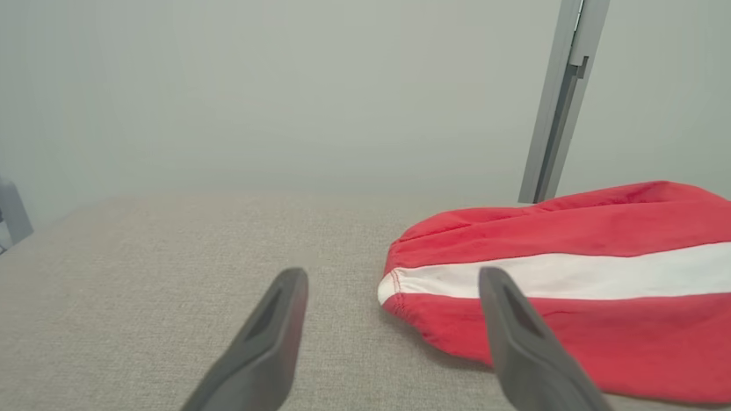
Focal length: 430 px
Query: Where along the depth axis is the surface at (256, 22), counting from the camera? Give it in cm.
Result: 68.6
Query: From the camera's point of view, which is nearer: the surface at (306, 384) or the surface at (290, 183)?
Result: surface at (306, 384)
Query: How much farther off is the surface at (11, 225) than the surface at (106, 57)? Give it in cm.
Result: 13.6
